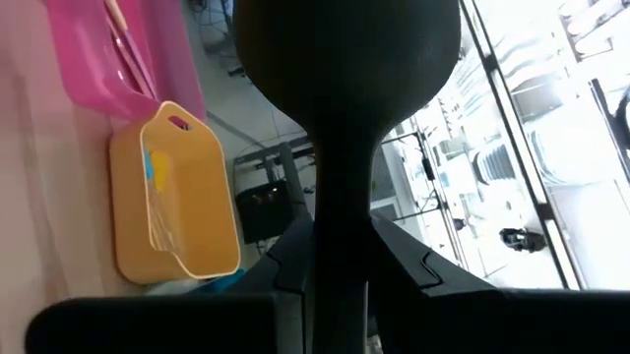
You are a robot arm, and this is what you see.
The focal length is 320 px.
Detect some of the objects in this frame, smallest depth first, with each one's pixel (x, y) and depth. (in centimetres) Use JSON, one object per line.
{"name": "pink plastic basket", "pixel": [91, 66], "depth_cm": 31.8}
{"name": "orange plastic basket", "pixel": [174, 216], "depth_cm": 44.1}

